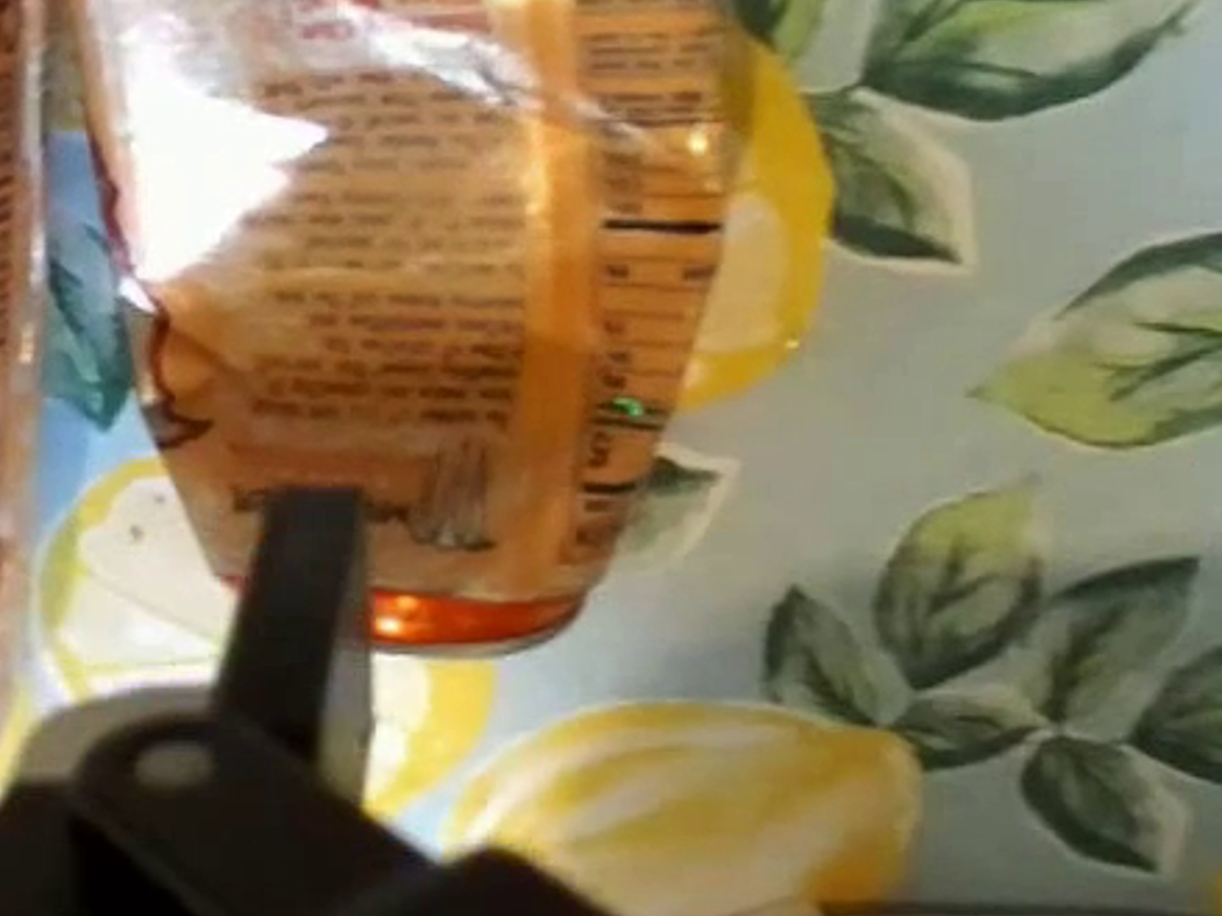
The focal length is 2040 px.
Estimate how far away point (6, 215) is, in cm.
26.3
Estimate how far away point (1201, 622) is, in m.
0.325
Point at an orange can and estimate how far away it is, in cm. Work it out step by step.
Position in the image: (396, 118)
Opposite edges: (91, 119), (731, 12)
Apparent size = sqrt((731 - 91)^2 + (119 - 12)^2) = 649 px
True size ≈ 8.3 cm
Depth = focal length * true size / apparent size = 2040 * 8.3 / 649 = 26.1 cm
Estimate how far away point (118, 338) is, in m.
0.315
